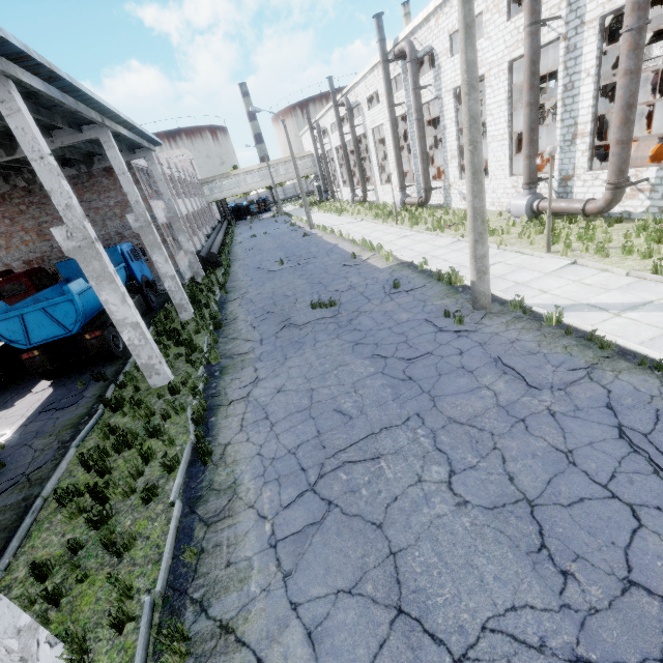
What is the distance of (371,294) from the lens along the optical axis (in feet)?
41.0

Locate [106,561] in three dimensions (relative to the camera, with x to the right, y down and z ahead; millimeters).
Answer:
(-3521, 3602, 5180)

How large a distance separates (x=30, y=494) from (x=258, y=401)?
16.6 ft

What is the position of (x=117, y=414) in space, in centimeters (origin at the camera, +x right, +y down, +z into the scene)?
(-591, 231, 916)

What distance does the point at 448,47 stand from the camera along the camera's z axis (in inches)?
752

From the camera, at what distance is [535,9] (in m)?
12.7

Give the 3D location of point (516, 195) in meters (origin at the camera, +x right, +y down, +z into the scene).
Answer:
(9.14, -6.74, 16.39)

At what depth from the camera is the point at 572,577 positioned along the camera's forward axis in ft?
11.8

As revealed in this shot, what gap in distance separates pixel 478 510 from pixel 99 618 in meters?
5.28

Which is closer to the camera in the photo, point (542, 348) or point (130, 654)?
point (130, 654)

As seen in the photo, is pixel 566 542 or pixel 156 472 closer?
pixel 566 542

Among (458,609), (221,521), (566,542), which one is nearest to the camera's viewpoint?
(458,609)

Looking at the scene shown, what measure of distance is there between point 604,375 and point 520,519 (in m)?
3.54

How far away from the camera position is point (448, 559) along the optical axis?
159 inches

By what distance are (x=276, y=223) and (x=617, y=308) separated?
40.9 metres

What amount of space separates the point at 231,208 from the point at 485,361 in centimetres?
6344

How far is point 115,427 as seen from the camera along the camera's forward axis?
8242 millimetres

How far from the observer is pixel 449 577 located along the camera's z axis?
12.7 feet

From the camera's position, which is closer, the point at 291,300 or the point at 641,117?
the point at 291,300

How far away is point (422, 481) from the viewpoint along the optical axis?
16.7 ft

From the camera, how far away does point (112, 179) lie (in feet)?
62.6

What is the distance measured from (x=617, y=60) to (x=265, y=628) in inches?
1648

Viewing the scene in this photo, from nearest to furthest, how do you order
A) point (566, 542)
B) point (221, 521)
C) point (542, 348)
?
point (566, 542) → point (221, 521) → point (542, 348)
